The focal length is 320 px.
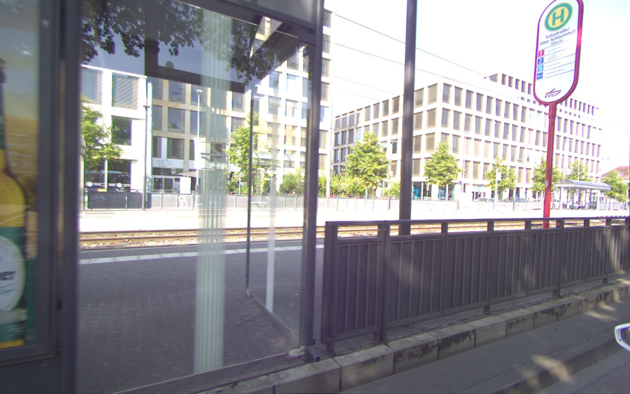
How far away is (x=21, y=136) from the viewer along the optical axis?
1.50 metres

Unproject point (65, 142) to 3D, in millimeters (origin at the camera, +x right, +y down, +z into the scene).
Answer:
(-1222, -263, 1567)

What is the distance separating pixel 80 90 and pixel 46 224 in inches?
25.1

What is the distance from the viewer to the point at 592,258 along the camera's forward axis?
15.0 ft

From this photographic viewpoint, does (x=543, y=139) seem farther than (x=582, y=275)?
Yes

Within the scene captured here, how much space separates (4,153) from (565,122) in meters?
90.2

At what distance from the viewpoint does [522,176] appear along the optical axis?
63275 millimetres

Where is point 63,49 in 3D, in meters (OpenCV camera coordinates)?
(-1.27, -0.72, 1.62)

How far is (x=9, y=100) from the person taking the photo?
147cm

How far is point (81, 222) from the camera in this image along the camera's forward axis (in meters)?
1.60

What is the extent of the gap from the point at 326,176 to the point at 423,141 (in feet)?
85.3

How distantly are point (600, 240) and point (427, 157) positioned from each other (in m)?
39.7

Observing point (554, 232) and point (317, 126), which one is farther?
point (554, 232)

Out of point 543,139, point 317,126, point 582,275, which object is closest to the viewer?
point 317,126

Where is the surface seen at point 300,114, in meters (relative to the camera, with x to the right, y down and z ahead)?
(-0.11, -0.56, 2.21)

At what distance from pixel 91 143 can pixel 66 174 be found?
184mm

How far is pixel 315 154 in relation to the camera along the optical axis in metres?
2.33

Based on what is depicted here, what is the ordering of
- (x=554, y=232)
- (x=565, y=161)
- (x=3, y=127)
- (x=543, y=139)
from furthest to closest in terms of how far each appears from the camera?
(x=543, y=139), (x=565, y=161), (x=554, y=232), (x=3, y=127)

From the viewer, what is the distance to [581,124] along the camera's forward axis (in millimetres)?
74787

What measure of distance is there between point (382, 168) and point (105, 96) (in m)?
34.0

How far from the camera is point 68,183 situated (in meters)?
1.58

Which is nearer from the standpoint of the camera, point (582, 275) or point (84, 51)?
point (84, 51)

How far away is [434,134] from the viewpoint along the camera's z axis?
50.6 m
